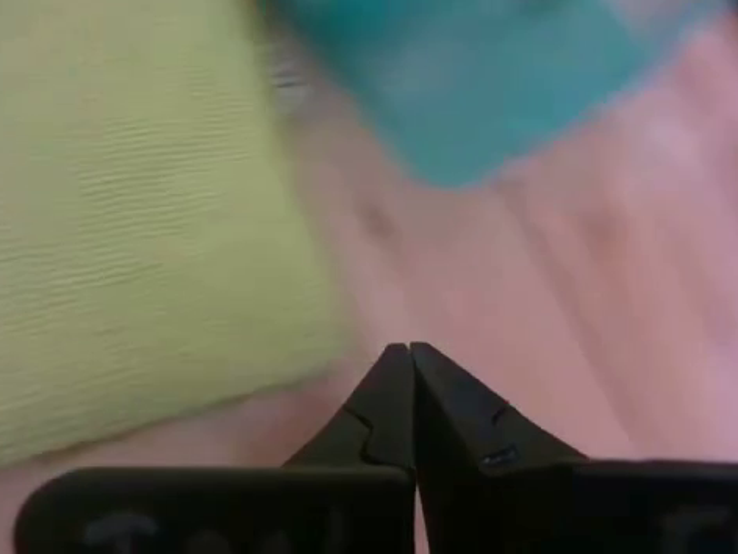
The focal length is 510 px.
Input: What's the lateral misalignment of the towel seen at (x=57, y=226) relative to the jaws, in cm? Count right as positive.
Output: -8
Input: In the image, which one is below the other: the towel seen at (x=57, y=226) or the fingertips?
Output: the fingertips
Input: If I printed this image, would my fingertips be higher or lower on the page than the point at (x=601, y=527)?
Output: higher
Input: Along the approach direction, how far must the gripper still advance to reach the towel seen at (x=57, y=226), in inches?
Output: 1
